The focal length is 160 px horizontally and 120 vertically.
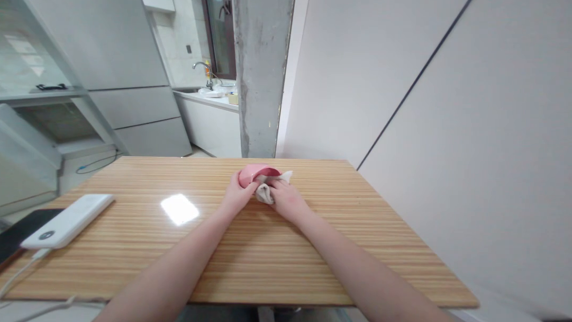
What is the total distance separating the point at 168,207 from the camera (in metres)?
0.380

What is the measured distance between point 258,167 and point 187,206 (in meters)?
0.230

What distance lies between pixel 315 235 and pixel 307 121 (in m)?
0.527

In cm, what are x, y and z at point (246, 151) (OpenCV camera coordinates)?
(-24.8, -7.7, 98.7)

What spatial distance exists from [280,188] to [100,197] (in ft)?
1.494

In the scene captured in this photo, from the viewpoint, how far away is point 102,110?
922 mm

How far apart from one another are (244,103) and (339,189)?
2.074 ft

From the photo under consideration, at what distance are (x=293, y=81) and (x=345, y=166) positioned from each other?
0.454 metres

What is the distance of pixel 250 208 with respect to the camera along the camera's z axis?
15.98 inches

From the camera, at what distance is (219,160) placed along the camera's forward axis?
575mm

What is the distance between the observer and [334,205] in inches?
17.77

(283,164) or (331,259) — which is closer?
(331,259)

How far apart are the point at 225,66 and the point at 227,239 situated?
7.121ft

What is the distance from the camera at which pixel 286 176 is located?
418 mm

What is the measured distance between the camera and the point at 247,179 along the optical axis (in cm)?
36.9

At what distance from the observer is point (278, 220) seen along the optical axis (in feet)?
1.289

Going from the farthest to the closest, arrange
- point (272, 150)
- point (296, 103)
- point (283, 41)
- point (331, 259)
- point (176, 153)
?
point (176, 153), point (272, 150), point (296, 103), point (283, 41), point (331, 259)

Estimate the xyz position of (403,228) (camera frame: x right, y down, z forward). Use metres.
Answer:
(0.254, 0.197, 0.428)

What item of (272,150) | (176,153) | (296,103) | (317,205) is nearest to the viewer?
(317,205)

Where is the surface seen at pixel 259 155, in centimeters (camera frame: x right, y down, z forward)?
(-16.0, -4.1, 93.0)

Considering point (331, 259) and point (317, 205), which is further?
point (317, 205)

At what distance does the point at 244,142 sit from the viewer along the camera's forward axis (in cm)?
94.6
